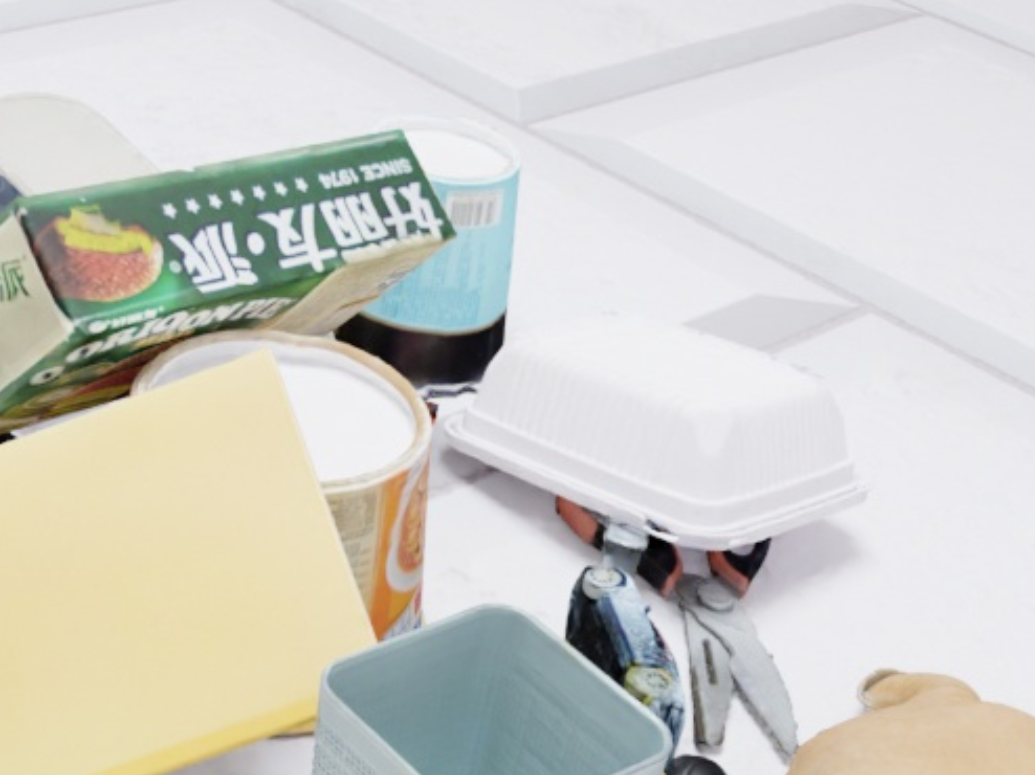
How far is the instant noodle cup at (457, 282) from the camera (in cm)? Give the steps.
Opposite edges: (490, 132), (411, 383)
Physical size ≈ 13.6 cm
Apparent size = sqrt((490 - 411)^2 + (383 - 132)^2) = 263 px
Focal length ≈ 1920 px
Depth = focal length * physical size / apparent size = 1920 * 13.6 / 263 = 99.3 cm
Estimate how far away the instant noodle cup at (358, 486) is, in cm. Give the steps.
Opposite edges: (157, 353), (422, 621)
Physical size ≈ 15.4 cm
Apparent size = sqrt((422 - 157)^2 + (621 - 353)^2) = 377 px
Depth = focal length * physical size / apparent size = 1920 * 15.4 / 377 = 78.4 cm
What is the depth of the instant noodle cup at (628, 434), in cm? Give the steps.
Opposite edges: (498, 358), (860, 501)
Physical size ≈ 18.4 cm
Apparent size = sqrt((860 - 498)^2 + (501 - 358)^2) = 389 px
Depth = focal length * physical size / apparent size = 1920 * 18.4 / 389 = 90.8 cm
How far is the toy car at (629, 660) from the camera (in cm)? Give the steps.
Opposite edges: (584, 567), (679, 745)
Physical size ≈ 8.2 cm
Apparent size = sqrt((679 - 584)^2 + (745 - 567)^2) = 202 px
Depth = focal length * physical size / apparent size = 1920 * 8.2 / 202 = 77.9 cm
